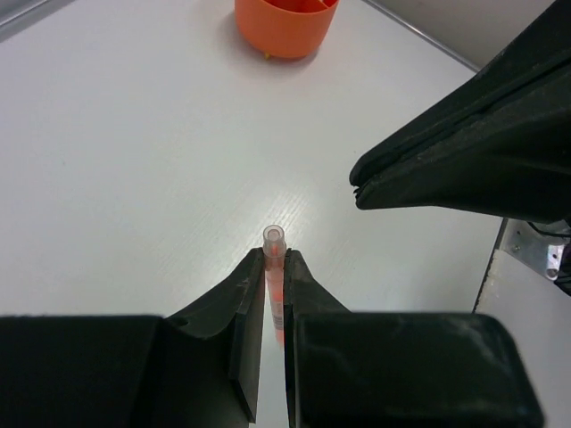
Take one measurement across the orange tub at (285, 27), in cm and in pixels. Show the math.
Physical size ≈ 13.4 cm
Edges: (237, 29), (327, 29)
Size in the image = 327 − 237 = 90 px
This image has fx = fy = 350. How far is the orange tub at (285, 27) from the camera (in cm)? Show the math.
Depth = focal length × physical size ÷ size in the image = 350 × 13.4 ÷ 90 = 52.1 cm
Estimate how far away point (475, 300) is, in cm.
44.9
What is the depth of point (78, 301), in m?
0.35
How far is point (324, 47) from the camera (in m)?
0.57
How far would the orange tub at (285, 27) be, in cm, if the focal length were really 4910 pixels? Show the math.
Depth = focal length × physical size ÷ size in the image = 4910 × 13.4 ÷ 90 = 731.0 cm
